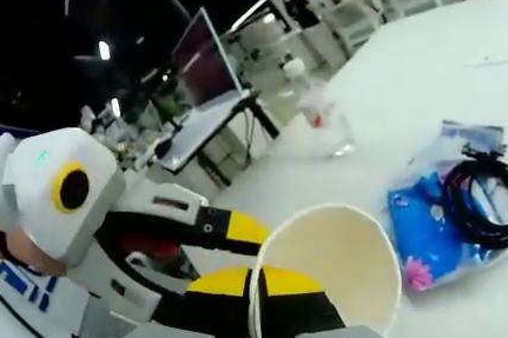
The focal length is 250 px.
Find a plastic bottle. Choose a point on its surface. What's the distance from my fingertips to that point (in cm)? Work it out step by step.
Where the fingertips would meet: pixel (270, 251), depth ≈ 12.8 cm
Plastic bottle: pixel (315, 106), depth ≈ 38.1 cm
Ahead = object depth − fingertip depth = 38.1 − 12.8 = 25.3 cm
Right of the fingertips ≈ 9.1 cm
Down from the fingertips ≈ -12.2 cm
Distance = √(ahead² + right² + down²) = √(25.3² + 9.1² + (-12.2)²) = 29.5 cm
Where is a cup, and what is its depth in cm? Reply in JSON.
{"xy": [327, 260], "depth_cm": 12.1}
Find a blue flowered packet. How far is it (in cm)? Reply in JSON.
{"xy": [433, 231], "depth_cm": 17.8}
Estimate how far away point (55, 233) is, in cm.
9.4
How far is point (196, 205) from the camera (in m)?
0.16
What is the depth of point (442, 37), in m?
0.49
